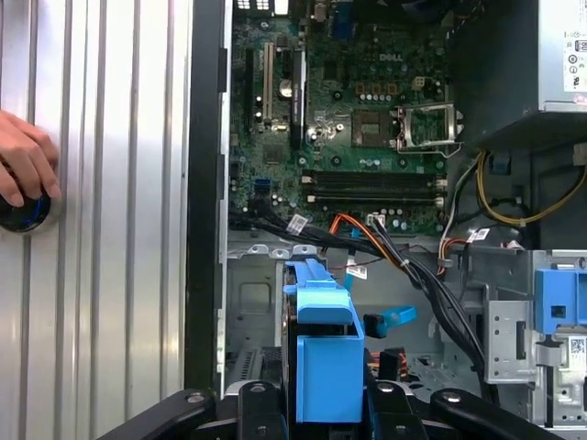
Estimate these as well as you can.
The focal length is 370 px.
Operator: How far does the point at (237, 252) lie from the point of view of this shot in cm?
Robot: 26.7cm
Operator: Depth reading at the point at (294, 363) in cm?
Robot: 11.4cm
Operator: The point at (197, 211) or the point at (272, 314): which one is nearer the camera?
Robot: The point at (197, 211)
